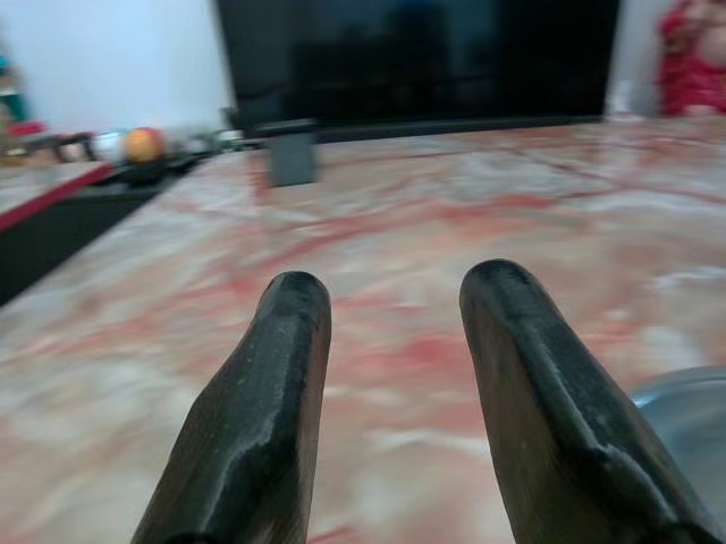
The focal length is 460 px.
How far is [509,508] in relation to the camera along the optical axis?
0.079 meters

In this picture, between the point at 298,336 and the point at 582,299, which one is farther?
the point at 582,299

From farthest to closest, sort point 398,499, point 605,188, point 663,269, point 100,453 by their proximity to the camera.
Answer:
point 605,188
point 663,269
point 100,453
point 398,499

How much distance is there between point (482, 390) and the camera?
0.096 m

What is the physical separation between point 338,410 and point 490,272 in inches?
6.59

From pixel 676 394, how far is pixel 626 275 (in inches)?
6.50

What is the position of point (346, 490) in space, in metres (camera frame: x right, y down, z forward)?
(-0.009, 0.095, 0.201)

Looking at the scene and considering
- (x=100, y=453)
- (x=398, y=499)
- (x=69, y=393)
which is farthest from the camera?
(x=69, y=393)

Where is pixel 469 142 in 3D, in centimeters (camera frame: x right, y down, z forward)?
(16.9, -21.4, 75.8)

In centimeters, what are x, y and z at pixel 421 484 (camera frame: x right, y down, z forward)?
(2.4, 9.2, 20.0)

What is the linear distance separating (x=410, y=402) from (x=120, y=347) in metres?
0.205

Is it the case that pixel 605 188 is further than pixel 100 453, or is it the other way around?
pixel 605 188

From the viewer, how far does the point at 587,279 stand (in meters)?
0.333

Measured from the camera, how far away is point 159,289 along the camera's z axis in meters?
0.384

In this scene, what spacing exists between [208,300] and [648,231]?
1.211 feet

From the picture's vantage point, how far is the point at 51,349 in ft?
1.051

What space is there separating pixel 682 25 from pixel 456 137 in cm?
78.5

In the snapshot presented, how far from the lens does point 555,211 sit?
17.58 inches

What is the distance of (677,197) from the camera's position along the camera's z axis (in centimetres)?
45.3

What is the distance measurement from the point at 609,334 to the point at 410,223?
0.221 meters

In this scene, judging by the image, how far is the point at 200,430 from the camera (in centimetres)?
6.1

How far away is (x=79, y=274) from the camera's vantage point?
428 mm

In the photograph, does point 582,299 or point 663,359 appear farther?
point 582,299
